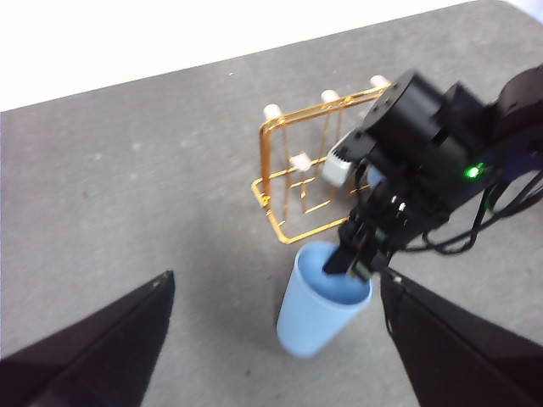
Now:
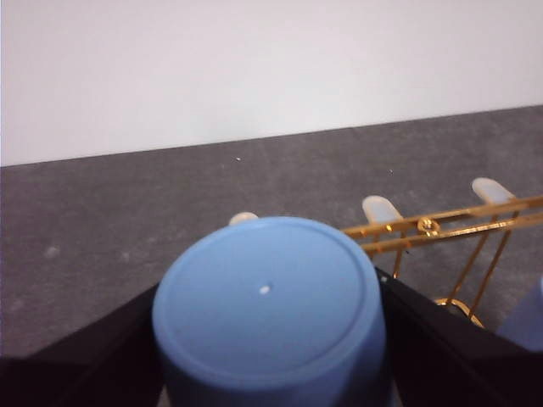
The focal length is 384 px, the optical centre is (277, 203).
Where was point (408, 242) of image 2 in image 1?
[349, 108]
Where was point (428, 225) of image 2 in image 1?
[356, 100]
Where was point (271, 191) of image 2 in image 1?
[256, 95]
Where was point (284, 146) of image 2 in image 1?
[257, 60]
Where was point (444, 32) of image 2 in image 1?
out of view
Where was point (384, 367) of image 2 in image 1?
on the gripper
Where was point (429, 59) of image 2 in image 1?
out of view
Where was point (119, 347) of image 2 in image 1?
on the gripper
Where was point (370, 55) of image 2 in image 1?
out of view
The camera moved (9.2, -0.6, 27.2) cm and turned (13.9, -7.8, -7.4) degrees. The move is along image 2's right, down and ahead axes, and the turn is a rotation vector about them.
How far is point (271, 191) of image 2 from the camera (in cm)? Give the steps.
In image 1: (256, 95)
Lens distortion: small
Corrected for the turn = (256, 95) rotated by (-13.9, 7.8, 7.4) degrees = (316, 192)
Parallax in x = 316 - 271 = 45 px
Pixels from centre = 316 - 277 = 39 px
Depth = (focal length · move right - pixels from centre · move ahead) / parallax = (384 · 9.2 - 39 · 27.2) / 45 = (3532.8 - 1060.8) / 45 = 2472 / 45 = 54.9 cm
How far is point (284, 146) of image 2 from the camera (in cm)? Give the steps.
In image 1: (257, 60)
Lens distortion: small
Corrected for the turn = (257, 60) rotated by (-13.9, 7.8, 7.4) degrees = (321, 161)
Parallax in x = 321 - 284 = 37 px
Pixels from centre = 321 - 277 = 44 px
Depth = (focal length · move right - pixels from centre · move ahead) / parallax = (384 · 9.2 - 44 · 27.2) / 37 = (3532.8 - 1196.8) / 37 = 2336 / 37 = 63.1 cm
